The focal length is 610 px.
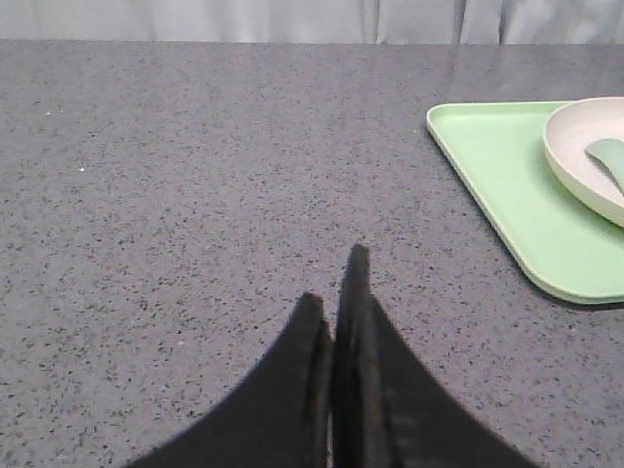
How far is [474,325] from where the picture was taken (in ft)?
1.154

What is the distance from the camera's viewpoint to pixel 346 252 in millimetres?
401

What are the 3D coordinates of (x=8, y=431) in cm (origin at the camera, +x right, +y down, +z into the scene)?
(-13.7, 8.8, 29.0)

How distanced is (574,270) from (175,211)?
273 mm

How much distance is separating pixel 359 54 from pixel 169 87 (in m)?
0.232

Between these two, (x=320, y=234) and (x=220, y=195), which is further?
(x=220, y=195)

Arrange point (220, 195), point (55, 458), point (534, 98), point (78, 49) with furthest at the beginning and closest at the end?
1. point (78, 49)
2. point (534, 98)
3. point (220, 195)
4. point (55, 458)

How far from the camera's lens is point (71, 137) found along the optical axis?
508 millimetres

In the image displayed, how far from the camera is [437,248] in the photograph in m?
0.407

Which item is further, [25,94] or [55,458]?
[25,94]

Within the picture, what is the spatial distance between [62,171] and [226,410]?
1.413ft

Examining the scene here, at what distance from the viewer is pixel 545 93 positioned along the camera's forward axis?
24.95 inches

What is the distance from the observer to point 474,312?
36.1 centimetres

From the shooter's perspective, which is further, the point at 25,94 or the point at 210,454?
the point at 25,94

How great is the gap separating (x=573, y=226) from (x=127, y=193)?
1.059ft

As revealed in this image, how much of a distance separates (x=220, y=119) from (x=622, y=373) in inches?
14.88

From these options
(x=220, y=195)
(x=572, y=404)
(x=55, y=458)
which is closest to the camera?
(x=55, y=458)

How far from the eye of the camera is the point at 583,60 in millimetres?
726

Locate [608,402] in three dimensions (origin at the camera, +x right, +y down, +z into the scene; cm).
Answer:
(15.2, 8.6, 31.2)

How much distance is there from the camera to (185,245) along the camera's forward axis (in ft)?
1.317

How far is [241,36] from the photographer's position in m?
0.713

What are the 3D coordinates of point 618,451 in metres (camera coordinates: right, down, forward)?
(0.145, 0.103, 0.290)

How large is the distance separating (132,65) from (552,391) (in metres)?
0.515
